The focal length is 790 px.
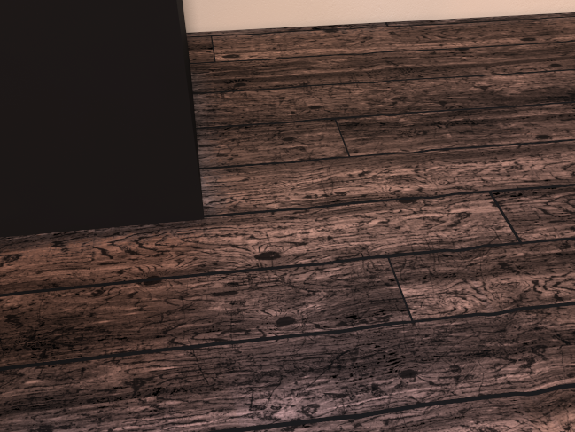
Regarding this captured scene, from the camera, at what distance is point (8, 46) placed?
4.82 ft

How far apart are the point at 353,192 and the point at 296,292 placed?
38cm

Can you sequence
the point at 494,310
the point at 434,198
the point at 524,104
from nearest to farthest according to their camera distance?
the point at 494,310 < the point at 434,198 < the point at 524,104

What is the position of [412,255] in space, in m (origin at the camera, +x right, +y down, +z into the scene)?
(0.27, 0.09, 1.67)

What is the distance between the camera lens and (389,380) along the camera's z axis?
1.40 metres

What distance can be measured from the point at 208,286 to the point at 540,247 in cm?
72

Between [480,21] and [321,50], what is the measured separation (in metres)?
0.62

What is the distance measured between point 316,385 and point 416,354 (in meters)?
0.20

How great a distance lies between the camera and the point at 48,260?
66.6 inches

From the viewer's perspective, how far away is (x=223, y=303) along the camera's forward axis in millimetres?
1568

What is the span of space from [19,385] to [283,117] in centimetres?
106

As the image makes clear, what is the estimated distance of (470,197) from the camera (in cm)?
185

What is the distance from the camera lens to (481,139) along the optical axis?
207 centimetres

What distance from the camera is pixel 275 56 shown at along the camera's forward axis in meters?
2.51

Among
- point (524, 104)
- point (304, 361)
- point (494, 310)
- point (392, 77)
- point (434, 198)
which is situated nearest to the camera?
point (304, 361)

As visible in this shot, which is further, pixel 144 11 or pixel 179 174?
pixel 179 174

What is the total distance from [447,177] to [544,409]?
28.6 inches

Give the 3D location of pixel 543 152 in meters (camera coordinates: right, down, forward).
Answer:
(0.67, -0.17, 2.01)

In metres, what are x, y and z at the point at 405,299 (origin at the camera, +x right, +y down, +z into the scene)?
(0.24, 0.17, 1.56)

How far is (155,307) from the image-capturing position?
1566 mm

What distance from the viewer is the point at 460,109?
7.23ft

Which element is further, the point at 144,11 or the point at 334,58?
the point at 334,58

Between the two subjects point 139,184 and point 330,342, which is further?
point 139,184
